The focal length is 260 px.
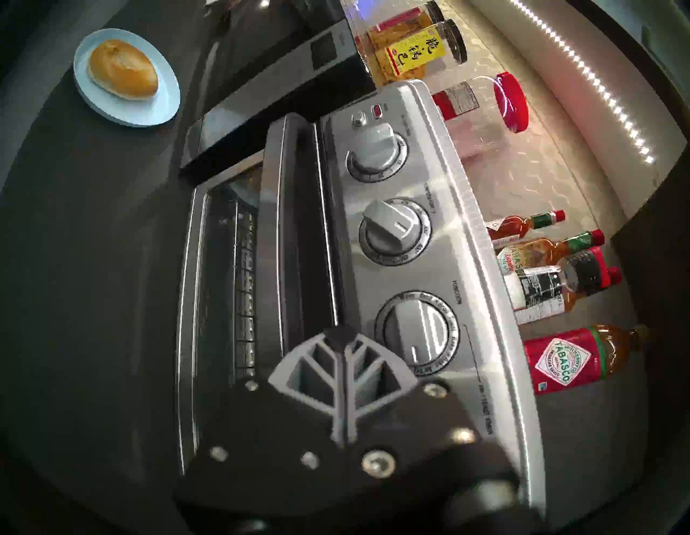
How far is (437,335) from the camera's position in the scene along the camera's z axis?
0.148m

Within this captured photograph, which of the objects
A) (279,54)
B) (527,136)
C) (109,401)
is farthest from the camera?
(527,136)

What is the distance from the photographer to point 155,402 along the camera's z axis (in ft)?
0.835

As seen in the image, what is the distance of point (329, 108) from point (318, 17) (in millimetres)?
146

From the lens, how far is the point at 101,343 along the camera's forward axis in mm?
225

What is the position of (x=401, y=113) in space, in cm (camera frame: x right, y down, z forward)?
(5.1, -12.5, 21.3)

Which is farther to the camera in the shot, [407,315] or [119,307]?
[119,307]

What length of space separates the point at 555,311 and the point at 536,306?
0.089ft

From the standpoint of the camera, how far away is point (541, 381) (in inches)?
10.19

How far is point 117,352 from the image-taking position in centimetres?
23.8

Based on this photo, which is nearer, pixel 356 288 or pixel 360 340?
pixel 360 340

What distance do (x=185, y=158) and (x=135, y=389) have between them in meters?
0.310

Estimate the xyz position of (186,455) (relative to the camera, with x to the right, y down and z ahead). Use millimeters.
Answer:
(-149, 188, 215)

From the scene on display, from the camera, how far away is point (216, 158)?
0.340 m

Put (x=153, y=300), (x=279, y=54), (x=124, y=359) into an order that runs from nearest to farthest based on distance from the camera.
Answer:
(x=124, y=359)
(x=153, y=300)
(x=279, y=54)

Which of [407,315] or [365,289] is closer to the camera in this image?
[407,315]

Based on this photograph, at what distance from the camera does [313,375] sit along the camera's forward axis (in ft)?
0.283

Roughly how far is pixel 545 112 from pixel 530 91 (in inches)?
2.91

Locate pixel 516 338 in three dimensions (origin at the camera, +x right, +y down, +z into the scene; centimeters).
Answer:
(10.3, 4.6, 14.3)

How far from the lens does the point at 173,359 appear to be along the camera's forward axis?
29.0 cm

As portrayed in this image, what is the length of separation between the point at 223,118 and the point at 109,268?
0.235 m

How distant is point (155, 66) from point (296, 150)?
37.4 cm

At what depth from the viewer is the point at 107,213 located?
263 mm
